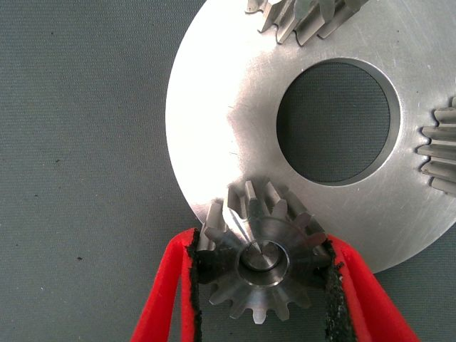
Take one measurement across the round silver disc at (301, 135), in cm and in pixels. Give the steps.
Real span ≈ 10.2 cm
Edges: (167, 135), (422, 135)
Span in the image = 422 − 167 = 255 px
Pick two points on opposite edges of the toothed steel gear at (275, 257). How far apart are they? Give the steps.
Real span ≈ 4.0 cm
Edges: (201, 236), (318, 269)
Span in the image = √((318 − 201)² + (269 − 236)²) = 122 px
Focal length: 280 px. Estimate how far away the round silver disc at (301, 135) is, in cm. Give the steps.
Depth = focal length × real span ÷ span in the image = 280 × 10.2 ÷ 255 = 11.2 cm
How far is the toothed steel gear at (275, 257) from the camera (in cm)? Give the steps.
Depth = focal length × real span ÷ span in the image = 280 × 4.0 ÷ 122 = 9.2 cm
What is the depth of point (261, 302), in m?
0.088
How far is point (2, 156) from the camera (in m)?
0.112
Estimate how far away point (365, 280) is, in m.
0.075
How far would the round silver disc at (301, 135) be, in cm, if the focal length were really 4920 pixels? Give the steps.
Depth = focal length × real span ÷ span in the image = 4920 × 10.2 ÷ 255 = 196.8 cm
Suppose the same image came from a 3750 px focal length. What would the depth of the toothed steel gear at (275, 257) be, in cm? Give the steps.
Depth = focal length × real span ÷ span in the image = 3750 × 4.0 ÷ 122 = 123.0 cm
